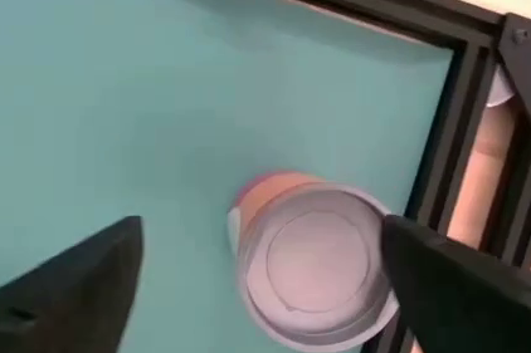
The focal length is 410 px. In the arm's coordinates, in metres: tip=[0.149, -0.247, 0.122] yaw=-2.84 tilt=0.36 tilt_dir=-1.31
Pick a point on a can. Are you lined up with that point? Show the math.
Can: at (303, 220)
Spot straight below the gripper: (259, 218)
Gap right in the picture ~ 0.017 m
Gap up in the picture ~ -0.001 m
Picture right, in the arm's axes = (cos(yaw), sin(yaw)) = (cos(-2.84), sin(-2.84)) = (-0.955, -0.297)
Picture up, in the arm's axes = (-sin(yaw), cos(yaw)) = (0.297, -0.955)
Move = gap right * picture right + gap up * picture up = 0.017 * (-0.955, -0.297) + (-0.001) * (0.297, -0.955) = (-0.017, -0.004) m
Goal = tip + move = (0.149, -0.247) + (-0.017, -0.004) = (0.132, -0.251) m
Length of the move = sqrt((-0.017)**2 + (-0.004)**2) = 0.017 m
Lined up (within 0.02 m)? 0.017 < 0.02, so yes
